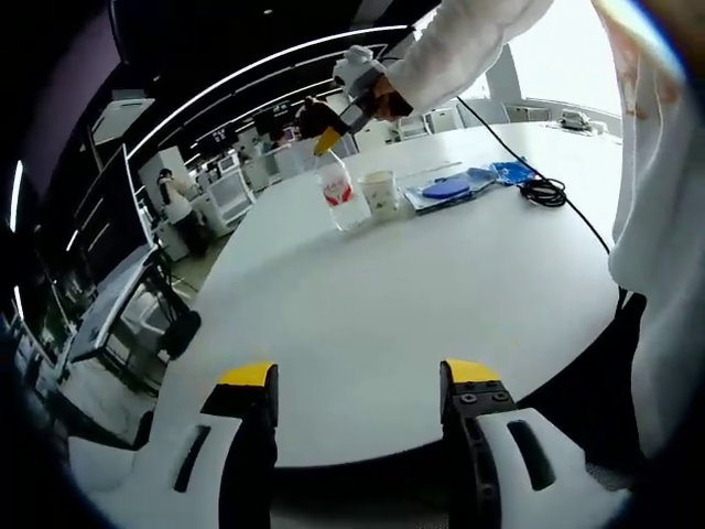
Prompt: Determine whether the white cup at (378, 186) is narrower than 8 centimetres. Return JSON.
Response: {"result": true}

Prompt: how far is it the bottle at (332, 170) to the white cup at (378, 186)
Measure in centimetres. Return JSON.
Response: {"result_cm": 8.2}

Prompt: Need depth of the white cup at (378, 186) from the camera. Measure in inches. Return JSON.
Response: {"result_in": 14.8}

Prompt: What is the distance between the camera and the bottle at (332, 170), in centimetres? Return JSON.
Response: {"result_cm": 35.1}

